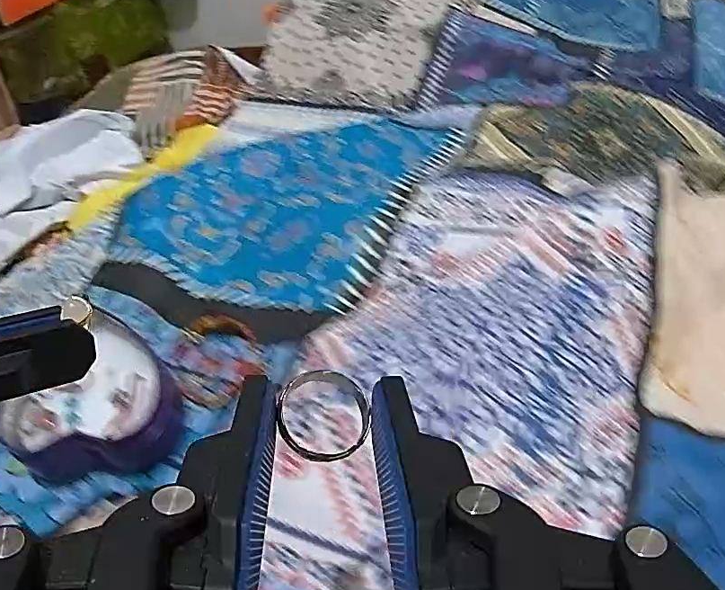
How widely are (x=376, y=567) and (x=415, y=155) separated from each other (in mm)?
348

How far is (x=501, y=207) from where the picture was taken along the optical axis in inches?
13.51

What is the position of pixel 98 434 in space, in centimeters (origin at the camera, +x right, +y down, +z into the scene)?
(-13.0, 7.2, 24.9)

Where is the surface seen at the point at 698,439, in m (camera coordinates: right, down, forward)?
(0.137, 0.060, 0.191)

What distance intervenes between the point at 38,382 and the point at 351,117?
522mm

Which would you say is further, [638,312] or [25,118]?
[25,118]

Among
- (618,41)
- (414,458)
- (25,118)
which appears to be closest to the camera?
(414,458)

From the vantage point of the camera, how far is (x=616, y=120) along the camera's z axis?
1.462 ft

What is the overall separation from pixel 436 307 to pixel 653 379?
0.116 metres

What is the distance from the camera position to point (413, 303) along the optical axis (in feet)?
0.995

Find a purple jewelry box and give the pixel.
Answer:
(118, 411)

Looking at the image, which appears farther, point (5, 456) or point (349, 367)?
point (5, 456)

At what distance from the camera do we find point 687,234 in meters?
0.284

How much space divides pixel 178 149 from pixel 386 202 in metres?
0.381

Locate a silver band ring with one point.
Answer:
(322, 415)

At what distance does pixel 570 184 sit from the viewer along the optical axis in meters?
0.366

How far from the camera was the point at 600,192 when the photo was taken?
305mm

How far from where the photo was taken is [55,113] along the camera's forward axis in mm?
1555

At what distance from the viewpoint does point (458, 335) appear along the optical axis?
24.5cm
